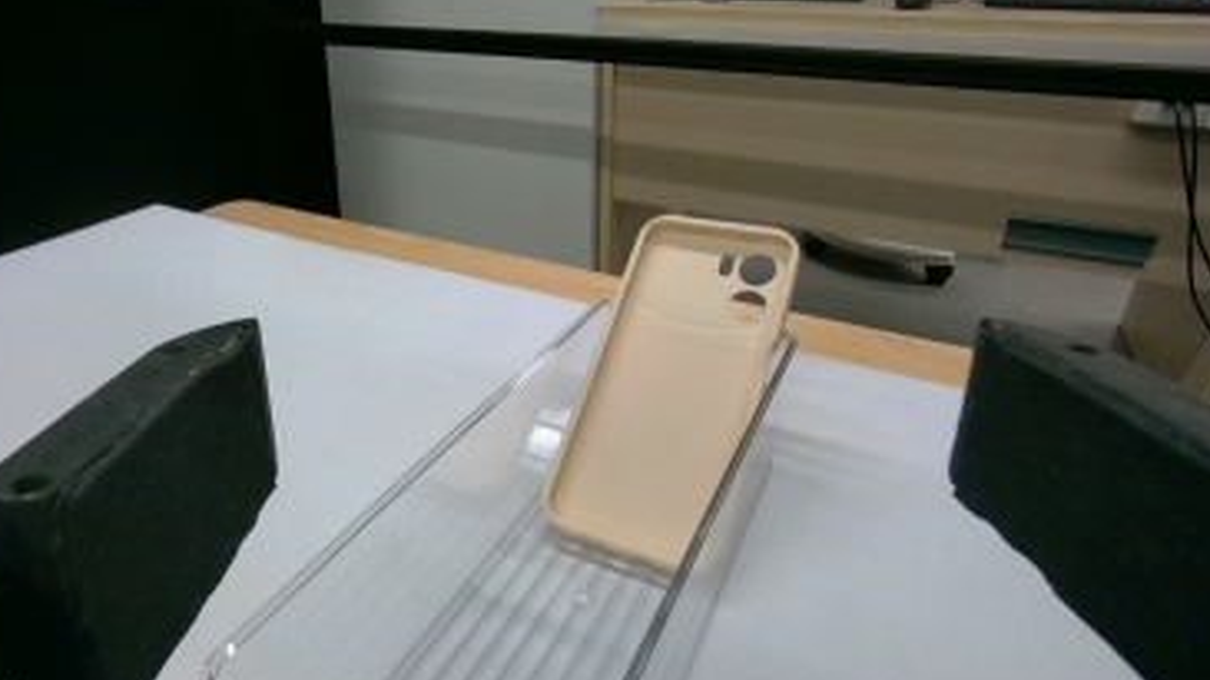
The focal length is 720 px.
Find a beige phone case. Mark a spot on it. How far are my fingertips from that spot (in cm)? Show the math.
Where the fingertips would meet: pixel (602, 339), depth ~ 11.2 cm
Beige phone case: pixel (667, 406), depth ~ 32.8 cm
Forward = object depth - fingertip depth = 32.8 - 11.2 = 21.6 cm
Right of the fingertips ~ 4.7 cm
Down from the fingertips ~ 4.3 cm
Distance = sqrt(forward**2 + right**2 + down**2) = sqrt(21.6**2 + 4.7**2 + 4.3**2) = 22.5 cm
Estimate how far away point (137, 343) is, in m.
0.480
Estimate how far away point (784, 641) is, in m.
0.268
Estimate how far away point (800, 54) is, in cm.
104.6
